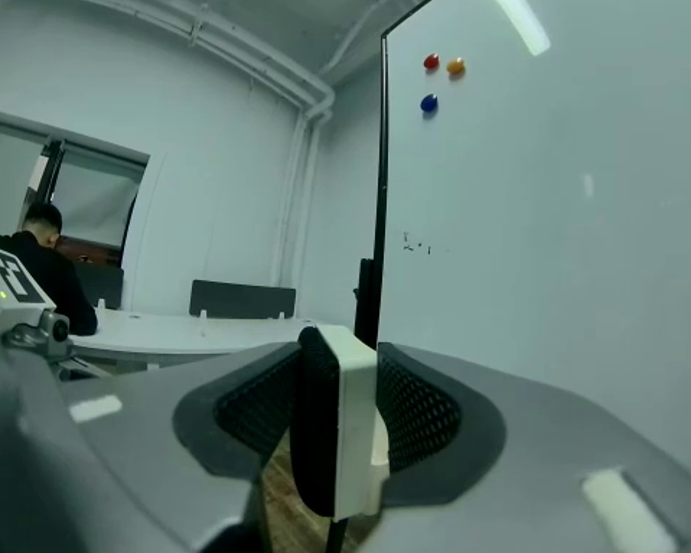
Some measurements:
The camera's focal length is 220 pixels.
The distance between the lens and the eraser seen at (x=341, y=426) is 0.088 m.
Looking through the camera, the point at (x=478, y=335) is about 0.204 m away.
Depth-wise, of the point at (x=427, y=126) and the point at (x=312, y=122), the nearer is the point at (x=427, y=126).
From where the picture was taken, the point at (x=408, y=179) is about 0.286 m away.
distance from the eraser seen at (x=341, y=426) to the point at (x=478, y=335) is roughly 0.179 m
